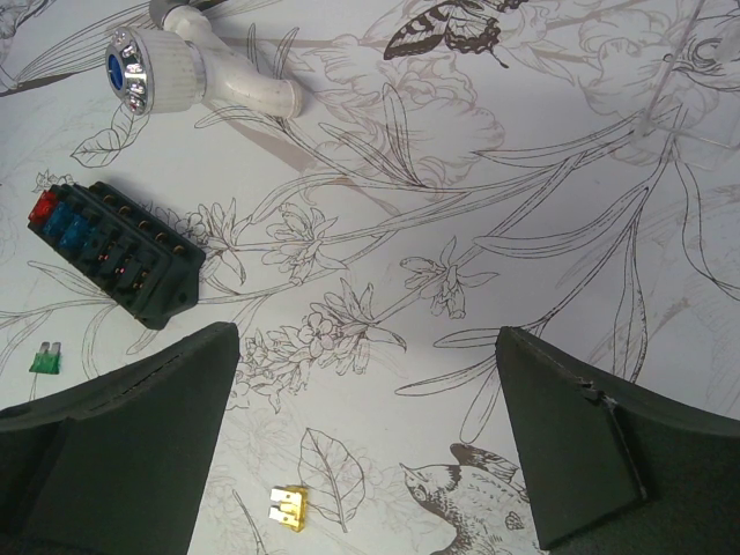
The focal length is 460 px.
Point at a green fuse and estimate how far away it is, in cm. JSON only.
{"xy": [47, 359], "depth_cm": 27.7}
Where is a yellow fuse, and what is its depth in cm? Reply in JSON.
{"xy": [291, 497], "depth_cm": 22.3}
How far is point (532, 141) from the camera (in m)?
0.218
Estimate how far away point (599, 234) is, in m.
0.203
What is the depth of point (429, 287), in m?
0.221
